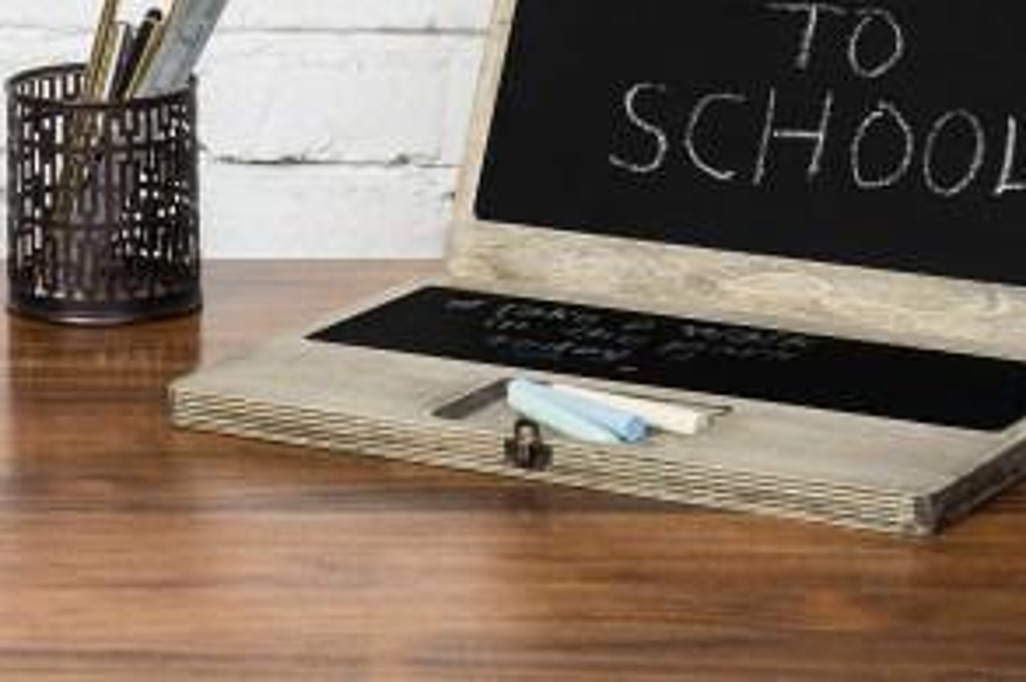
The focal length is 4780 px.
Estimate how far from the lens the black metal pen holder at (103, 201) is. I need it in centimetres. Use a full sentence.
Seen from the camera, the black metal pen holder at (103, 201) lies at a depth of 190.9 cm.

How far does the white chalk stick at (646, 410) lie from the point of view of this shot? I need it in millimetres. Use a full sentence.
Looking through the camera, the white chalk stick at (646, 410) is about 1712 mm away.

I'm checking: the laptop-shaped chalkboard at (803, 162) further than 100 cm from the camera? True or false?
true

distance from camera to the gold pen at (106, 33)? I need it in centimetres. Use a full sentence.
The gold pen at (106, 33) appears at a camera distance of 193.5 cm.

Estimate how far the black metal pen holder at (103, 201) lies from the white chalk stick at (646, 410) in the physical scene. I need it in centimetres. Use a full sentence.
The direct distance between the white chalk stick at (646, 410) and the black metal pen holder at (103, 201) works out to 29.5 cm.

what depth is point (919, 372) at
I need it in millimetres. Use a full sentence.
The depth of point (919, 372) is 1782 mm.

